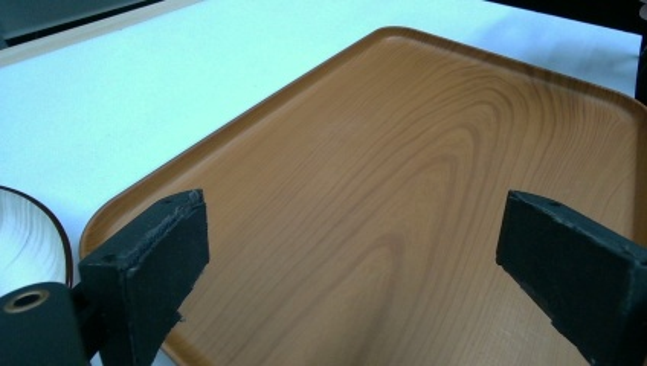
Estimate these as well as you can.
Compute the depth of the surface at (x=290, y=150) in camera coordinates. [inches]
The surface at (x=290, y=150) sits about 9.7 inches away.
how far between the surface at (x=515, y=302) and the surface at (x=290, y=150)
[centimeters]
Around 16.8 centimeters.
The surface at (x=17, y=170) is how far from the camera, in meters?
About 0.226 meters.
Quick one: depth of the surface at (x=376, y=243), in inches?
The camera is 7.6 inches from the surface at (x=376, y=243).
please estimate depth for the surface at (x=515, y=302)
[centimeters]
About 17.1 centimeters from the camera.
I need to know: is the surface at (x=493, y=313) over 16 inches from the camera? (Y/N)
N
